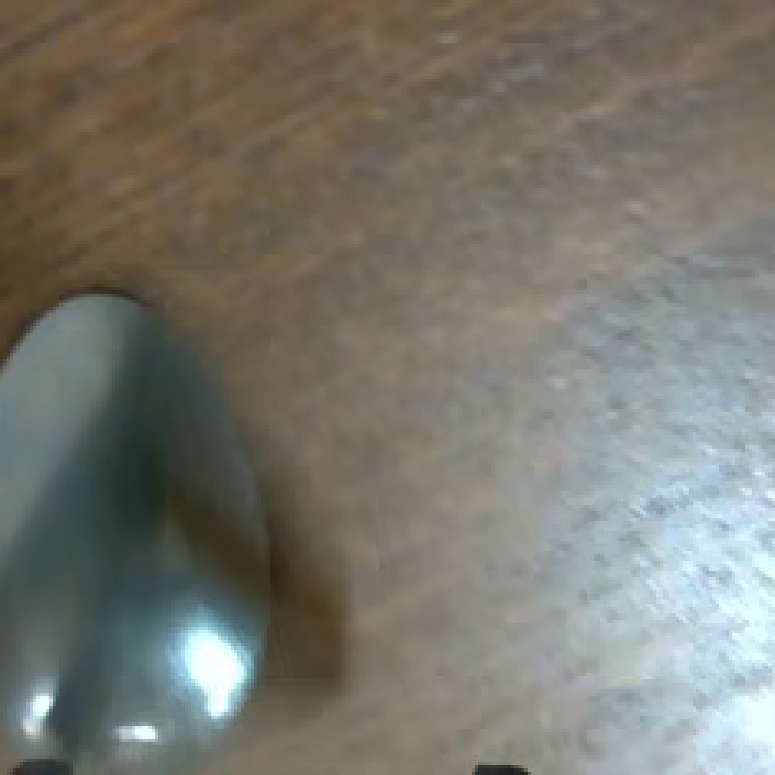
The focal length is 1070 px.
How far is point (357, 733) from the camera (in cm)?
11.1
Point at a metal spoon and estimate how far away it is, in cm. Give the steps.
Pixel: (107, 496)
Endpoints: (5, 699), (266, 616)
Span in the image = √((266 - 5)² + (699 - 616)²) = 274 px
Actual span ≈ 2.6 cm
Distance from the camera = focal length · actual span / span in the image = 1070 · 2.6 / 274 = 10.2 cm
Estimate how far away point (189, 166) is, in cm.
9.1
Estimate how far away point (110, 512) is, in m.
0.097
